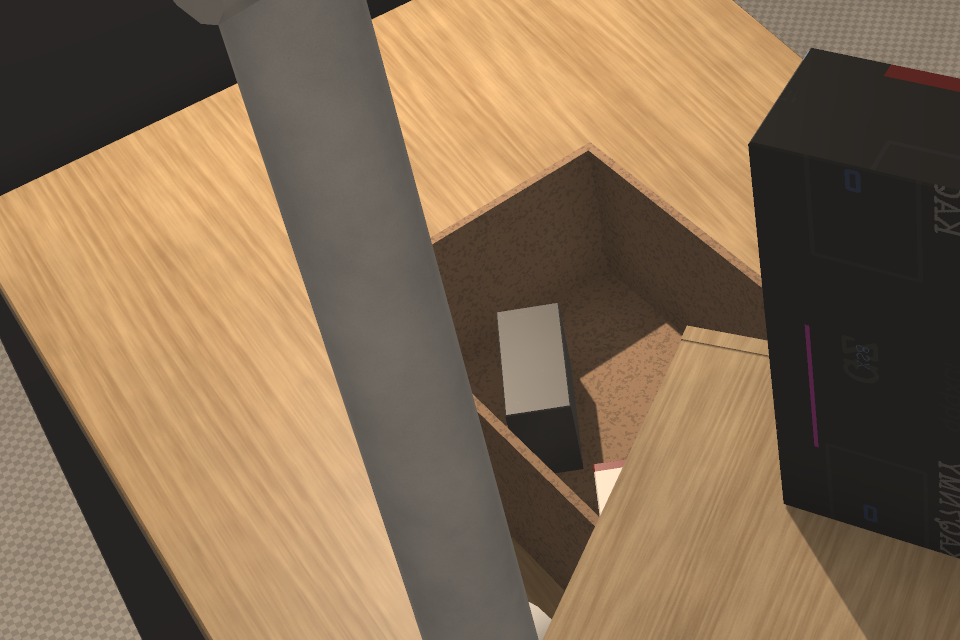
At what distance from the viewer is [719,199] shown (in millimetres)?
1585

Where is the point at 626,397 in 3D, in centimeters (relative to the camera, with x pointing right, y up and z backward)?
(10.0, -5.3, -146.0)

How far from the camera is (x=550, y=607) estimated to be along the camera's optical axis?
135.1 centimetres

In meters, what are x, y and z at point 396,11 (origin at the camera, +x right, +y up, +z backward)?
(-0.071, 0.261, -1.809)

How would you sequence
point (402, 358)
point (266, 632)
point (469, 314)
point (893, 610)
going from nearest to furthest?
point (893, 610) < point (402, 358) < point (266, 632) < point (469, 314)

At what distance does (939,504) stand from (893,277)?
12.8 centimetres

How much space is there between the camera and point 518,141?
1667mm

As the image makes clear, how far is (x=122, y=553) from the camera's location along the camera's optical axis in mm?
2035

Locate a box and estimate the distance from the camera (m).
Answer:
(539, 385), 1.393 m

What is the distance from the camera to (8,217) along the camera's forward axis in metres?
1.705

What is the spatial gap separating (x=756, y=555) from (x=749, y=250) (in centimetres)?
65.2

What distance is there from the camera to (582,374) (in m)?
1.481

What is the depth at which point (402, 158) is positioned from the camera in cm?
90.1

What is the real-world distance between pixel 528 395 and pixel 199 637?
2.878 ft

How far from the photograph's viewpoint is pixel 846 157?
0.766 meters

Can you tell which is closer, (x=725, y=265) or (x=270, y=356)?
(x=725, y=265)

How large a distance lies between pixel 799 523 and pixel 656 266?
56.3cm

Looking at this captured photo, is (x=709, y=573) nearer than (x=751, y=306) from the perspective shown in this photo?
Yes
